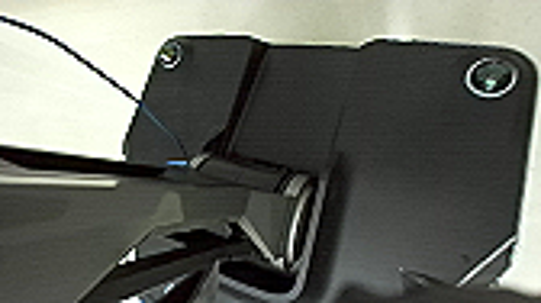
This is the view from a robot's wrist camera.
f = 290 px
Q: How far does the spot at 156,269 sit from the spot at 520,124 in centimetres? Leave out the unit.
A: 42.8
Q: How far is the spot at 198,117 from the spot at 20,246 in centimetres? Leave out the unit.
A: 42.0
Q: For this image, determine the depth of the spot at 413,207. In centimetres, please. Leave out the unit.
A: 37.4
